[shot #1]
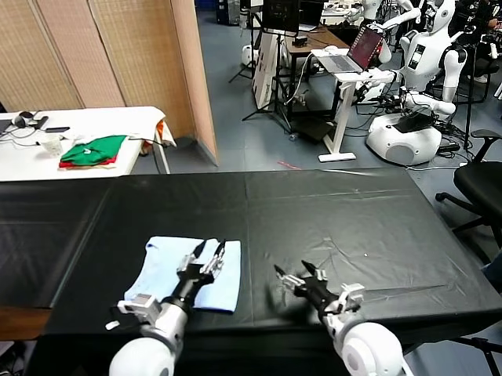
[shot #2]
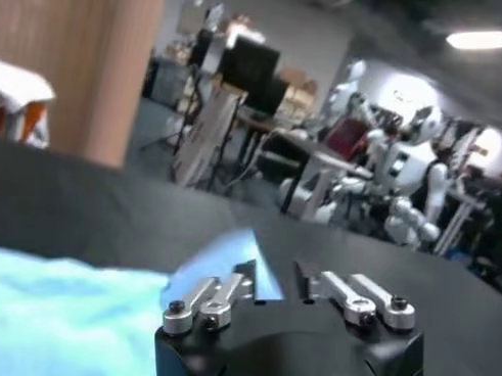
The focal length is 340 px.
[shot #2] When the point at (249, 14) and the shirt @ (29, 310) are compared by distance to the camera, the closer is the shirt @ (29, 310).
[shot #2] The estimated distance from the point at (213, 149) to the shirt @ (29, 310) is 8 feet.
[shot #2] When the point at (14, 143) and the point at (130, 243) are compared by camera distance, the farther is the point at (14, 143).
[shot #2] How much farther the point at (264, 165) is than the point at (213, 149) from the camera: 5 feet.
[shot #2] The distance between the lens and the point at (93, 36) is 5 feet.
